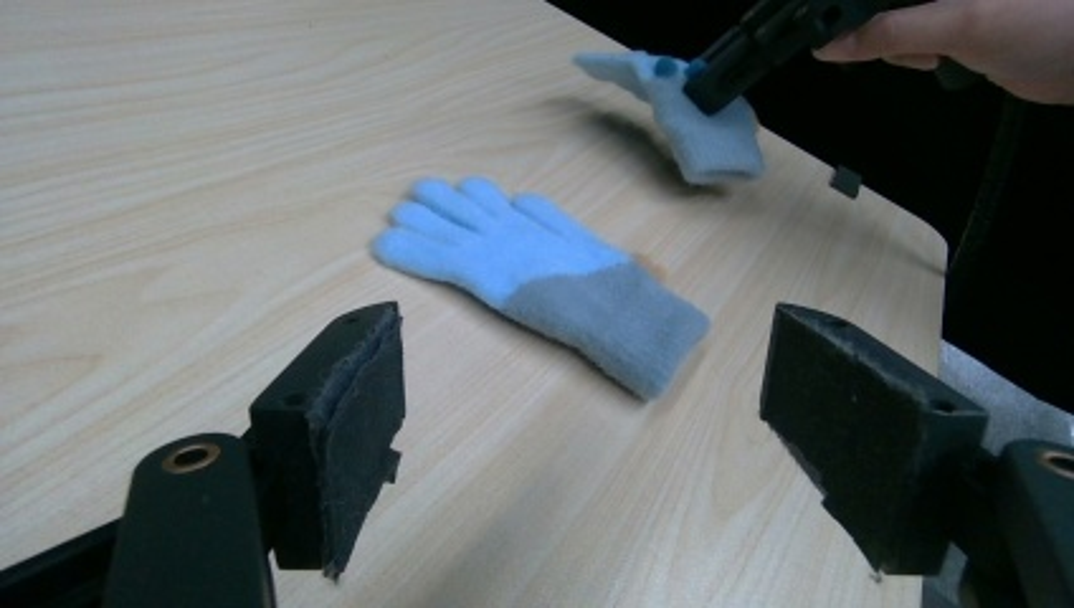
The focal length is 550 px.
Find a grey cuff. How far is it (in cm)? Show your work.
Location: (606, 310)
Edges: (551, 278), (683, 358)
Apparent size = √((683 − 551)² + (358 − 278)²) = 154 px
True size ≈ 5.8 cm
Distance from the camera = focal length × true size / apparent size = 550 × 5.8 / 154 = 20.7 cm
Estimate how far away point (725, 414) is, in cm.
21.2
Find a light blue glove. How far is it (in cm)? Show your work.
Location: (474, 239)
Edges: (407, 201), (690, 348)
Apparent size = √((690 − 407)² + (348 − 201)²) = 319 px
True size ≈ 13.0 cm
Distance from the camera = focal length × true size / apparent size = 550 × 13.0 / 319 = 22.4 cm
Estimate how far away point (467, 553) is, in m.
0.147
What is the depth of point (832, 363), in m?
0.084
